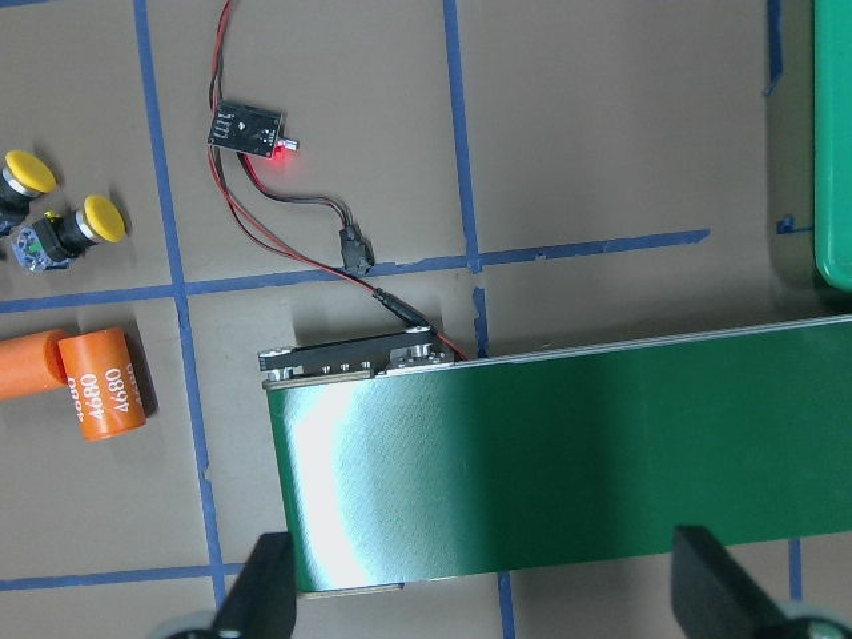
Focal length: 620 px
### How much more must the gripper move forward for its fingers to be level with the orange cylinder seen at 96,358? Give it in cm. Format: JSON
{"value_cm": 31.3}

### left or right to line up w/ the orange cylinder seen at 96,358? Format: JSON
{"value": "left"}

